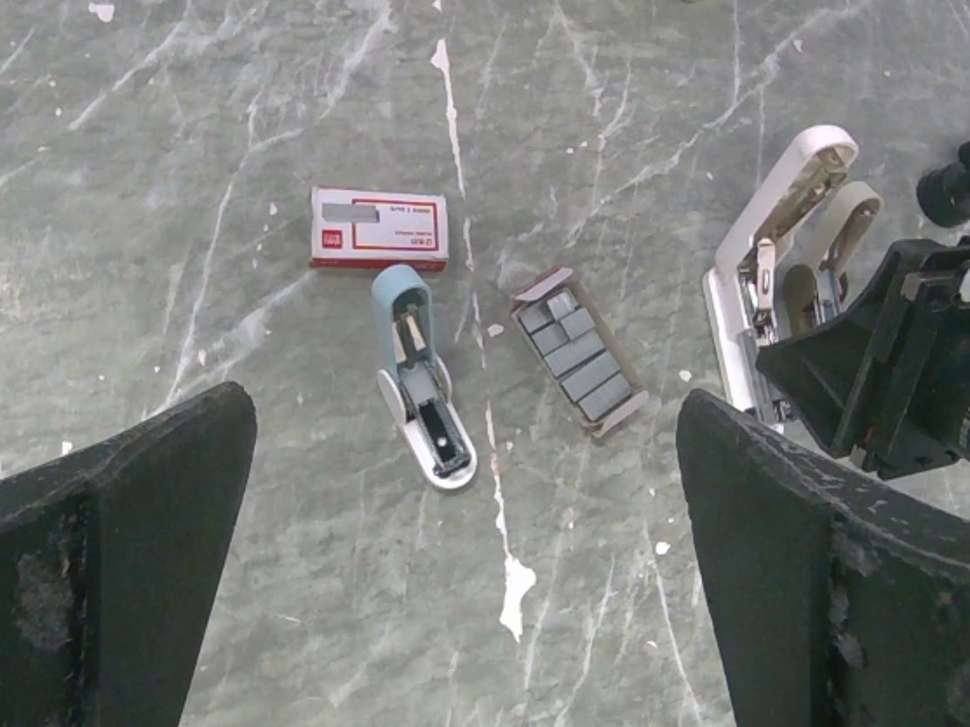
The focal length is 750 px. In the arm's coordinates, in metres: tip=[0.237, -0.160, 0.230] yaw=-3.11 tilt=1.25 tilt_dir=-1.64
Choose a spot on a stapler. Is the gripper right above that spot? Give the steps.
Stapler: pixel (415, 386)
Spot straight below the gripper: (330, 503)
Offset right in the image ≈ 0.033 m
Offset up in the image ≈ 0.053 m
Image right, in the arm's axes = (cos(yaw), sin(yaw)) = (cos(-3.11), sin(-3.11)) = (-1.000, -0.032)
Image up, in the arm's axes = (-sin(yaw), cos(yaw)) = (0.032, -1.000)
Move = offset right · image right + offset up · image up = 0.033 · (-1.000, -0.032) + 0.053 · (0.032, -1.000) = (-0.031, -0.054) m
New position = tip + move = (0.237, -0.160) + (-0.031, -0.054) = (0.206, -0.214) m
Length of the move = √((-0.031)² + (-0.054)²) = 0.062 m
Lined up (within 0.02 m)? 0.062 ≥ 0.02, so no
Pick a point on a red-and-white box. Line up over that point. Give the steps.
Red-and-white box: pixel (373, 229)
Spot straight below the gripper: (330, 503)
Offset right in the image ≈ 0.008 m
Offset up in the image ≈ 0.132 m
Image right, in the arm's axes = (cos(yaw), sin(yaw)) = (cos(-3.11), sin(-3.11)) = (-1.000, -0.032)
Image up, in the arm's axes = (-sin(yaw), cos(yaw)) = (0.032, -1.000)
Move = offset right · image right + offset up · image up = 0.008 · (-1.000, -0.032) + 0.132 · (0.032, -1.000) = (-0.004, -0.132) m
New position = tip + move = (0.237, -0.160) + (-0.004, -0.132) = (0.233, -0.292) m
Length of the move = √((-0.004)² + (-0.132)²) = 0.132 m
Lined up already (within 0.02 m)? 0.132 ≥ 0.02, so no
